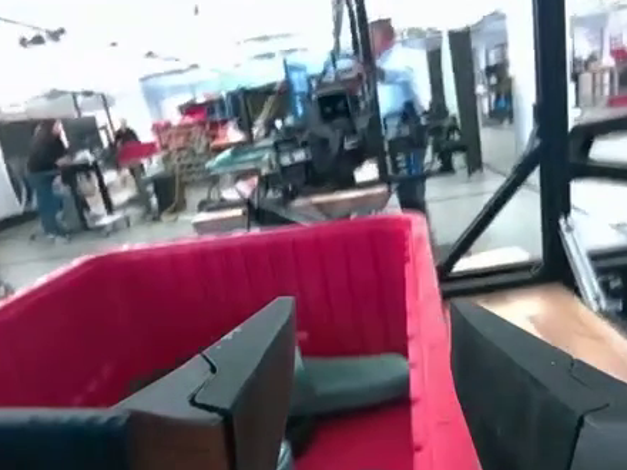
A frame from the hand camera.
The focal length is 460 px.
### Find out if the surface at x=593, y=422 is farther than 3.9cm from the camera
Yes.

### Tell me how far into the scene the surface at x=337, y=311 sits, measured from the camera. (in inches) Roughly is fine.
25in.

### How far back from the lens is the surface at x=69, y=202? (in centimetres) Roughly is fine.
568cm.

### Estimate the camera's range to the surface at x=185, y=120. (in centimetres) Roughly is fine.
548cm.

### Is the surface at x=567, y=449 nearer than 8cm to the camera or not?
Yes.

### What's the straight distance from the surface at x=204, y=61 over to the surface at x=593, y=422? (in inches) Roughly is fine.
227in.

